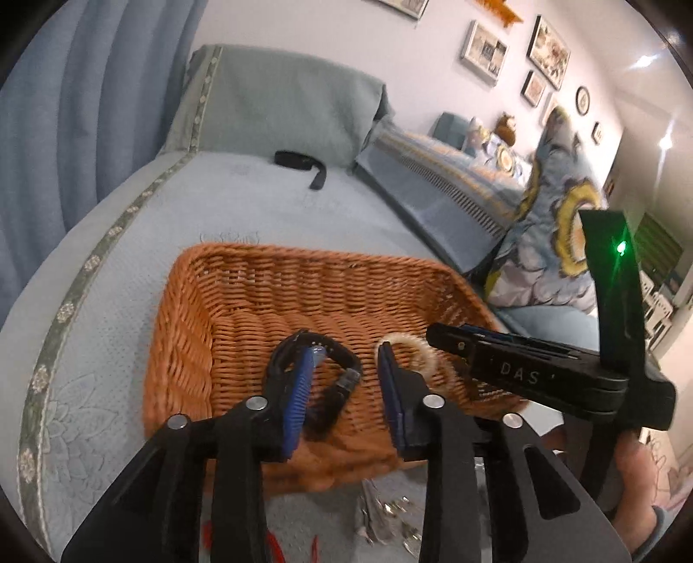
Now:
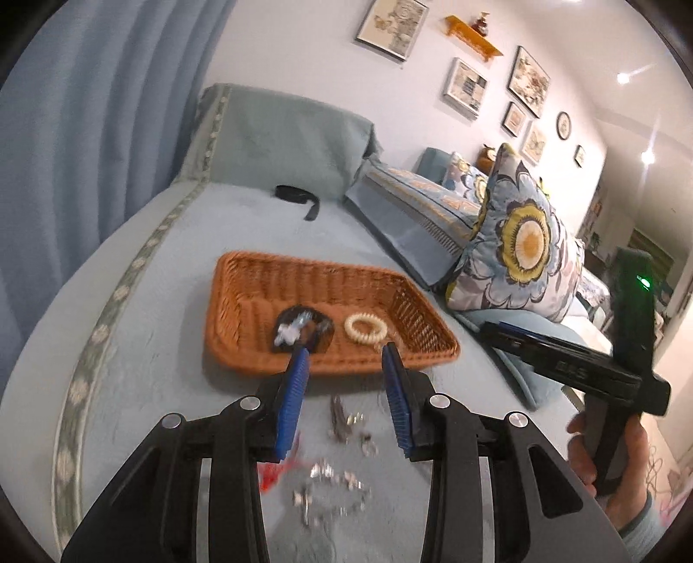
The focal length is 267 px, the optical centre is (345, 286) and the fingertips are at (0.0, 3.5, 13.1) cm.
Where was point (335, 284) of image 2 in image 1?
[356, 284]
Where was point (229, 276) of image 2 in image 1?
[195, 282]
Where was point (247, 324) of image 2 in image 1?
[225, 354]
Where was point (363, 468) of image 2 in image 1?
out of view
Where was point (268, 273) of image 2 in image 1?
[256, 274]
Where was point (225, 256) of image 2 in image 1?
[188, 253]
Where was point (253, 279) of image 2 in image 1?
[234, 284]
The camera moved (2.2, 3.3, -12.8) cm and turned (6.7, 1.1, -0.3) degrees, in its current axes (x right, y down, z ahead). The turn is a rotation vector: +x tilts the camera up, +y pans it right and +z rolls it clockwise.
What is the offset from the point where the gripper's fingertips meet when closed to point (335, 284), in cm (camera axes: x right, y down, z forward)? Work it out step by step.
In image 1: (356, 284)
Lens distortion: small
Without the rotation = (356, 284) rotated by (-6.7, -1.1, 0.3) degrees = (351, 315)
Shift in y = 315 - 284 = 31 px
Pixels from centre = 315 - 286 = 29 px
Depth = (focal length · move down - pixels from centre · move ahead) / shift = (267 · 3.3 - 29 · (-12.8)) / 31 = (881.1 - (-371.2)) / 31 = 1252.3 / 31 = 40.4 cm
Right of the camera = (x - centre x) · depth / focal length = (335 - 345) · 40.4 / 267 = -1.5 cm
Down from the camera = (y - centre y) · depth / focal length = (284 - 286) · 40.4 / 267 = -0.3 cm
Offset = (right, down, depth) - fingertips = (-1.5, -0.3, 40.4) - (0.0, 3.5, 13.1) = (-1.5, -3.8, 27.3) cm
Between the fingers? no
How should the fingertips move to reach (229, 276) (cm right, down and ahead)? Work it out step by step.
In image 1: (195, 282)
Lens distortion: too large to triangulate
Depth ≈ 31.0 cm
Right of the camera ≈ -14.4 cm
Down from the camera ≈ -1.3 cm
Offset = (right, down, depth) - fingertips = (-14.4, -1.3, 31.0) - (0.0, 3.5, 13.1) = (-14.4, -4.8, 17.9) cm
Between the fingers? no
